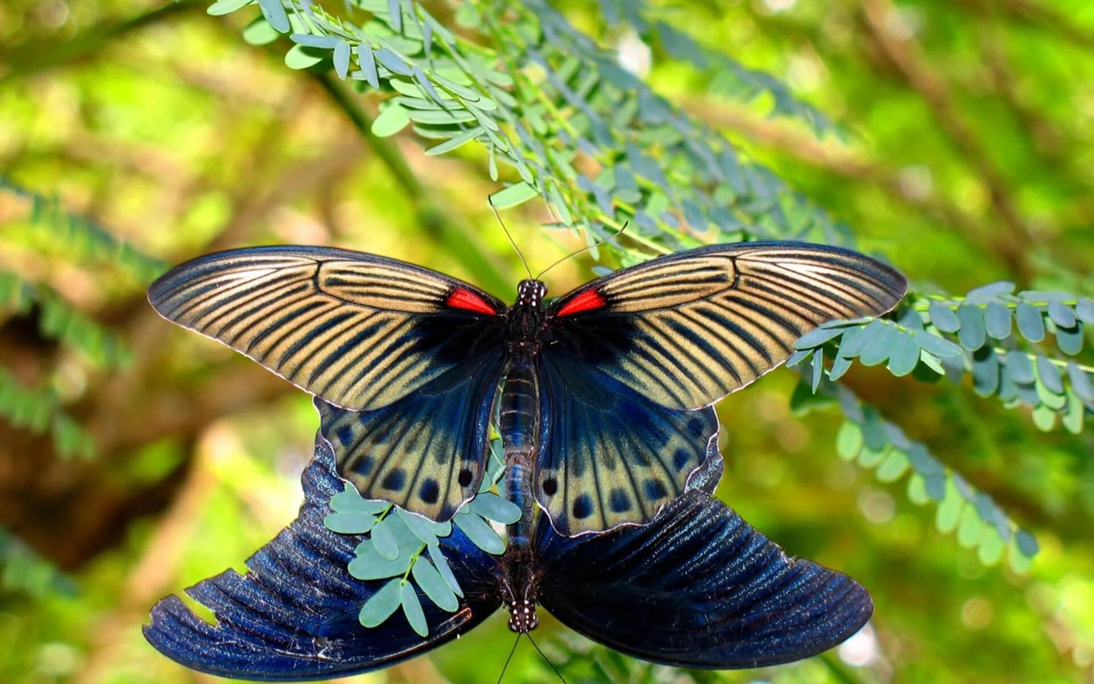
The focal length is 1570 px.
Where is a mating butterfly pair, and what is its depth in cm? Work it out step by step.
Location: (548, 362)
Edges: (160, 313), (898, 297)
Apparent span = √((898 − 160)² + (313 − 297)²) = 738 px
Actual span ≈ 13.6 cm
Depth = focal length × actual span / apparent span = 1570 × 13.6 / 738 = 28.9 cm
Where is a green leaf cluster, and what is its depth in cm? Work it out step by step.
Location: (415, 547)
Edges: (351, 574), (518, 508)
Apparent span = √((518 − 351)² + (574 − 508)²) = 180 px
Actual span ≈ 3.0 cm
Depth = focal length × actual span / apparent span = 1570 × 3.0 / 180 = 26.2 cm
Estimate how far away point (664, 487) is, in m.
0.28
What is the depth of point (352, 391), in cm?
29.5
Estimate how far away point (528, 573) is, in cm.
28.7
